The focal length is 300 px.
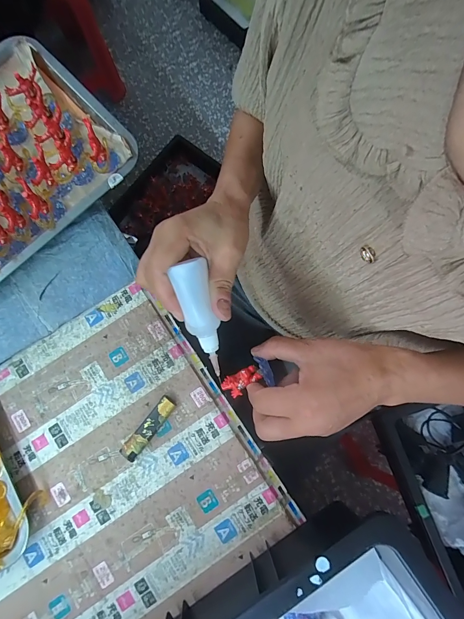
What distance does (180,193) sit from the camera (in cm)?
110.1

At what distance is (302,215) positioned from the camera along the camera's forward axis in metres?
0.28

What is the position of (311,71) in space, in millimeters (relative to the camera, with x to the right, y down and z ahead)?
(53, -165, 223)

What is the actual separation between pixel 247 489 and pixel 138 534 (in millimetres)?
130

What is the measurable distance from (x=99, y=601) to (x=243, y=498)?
187 mm

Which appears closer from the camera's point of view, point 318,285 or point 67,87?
point 318,285

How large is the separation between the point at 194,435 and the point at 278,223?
25.3 centimetres

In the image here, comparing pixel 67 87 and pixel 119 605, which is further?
pixel 67 87

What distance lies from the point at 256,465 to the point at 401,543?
142 millimetres

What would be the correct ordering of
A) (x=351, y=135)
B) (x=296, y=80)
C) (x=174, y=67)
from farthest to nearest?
(x=174, y=67), (x=296, y=80), (x=351, y=135)

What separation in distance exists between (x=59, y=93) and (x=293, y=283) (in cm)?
40.7

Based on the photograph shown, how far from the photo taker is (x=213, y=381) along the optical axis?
1.208 feet

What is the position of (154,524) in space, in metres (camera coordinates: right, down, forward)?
(-0.088, 0.240, 0.325)

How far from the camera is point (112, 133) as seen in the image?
0.38 m

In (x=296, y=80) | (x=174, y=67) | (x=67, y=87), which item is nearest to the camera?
(x=296, y=80)

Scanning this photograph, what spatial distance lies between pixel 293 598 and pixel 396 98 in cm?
35.9

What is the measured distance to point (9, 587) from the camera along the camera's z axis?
0.30 metres

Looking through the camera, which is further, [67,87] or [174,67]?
[174,67]

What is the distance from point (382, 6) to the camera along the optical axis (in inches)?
6.79

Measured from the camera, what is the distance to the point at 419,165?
0.19 m

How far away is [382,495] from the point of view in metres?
1.06

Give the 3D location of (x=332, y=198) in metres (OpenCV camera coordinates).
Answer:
(0.076, -0.086, 0.250)

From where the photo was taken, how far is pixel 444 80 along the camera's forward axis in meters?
0.17
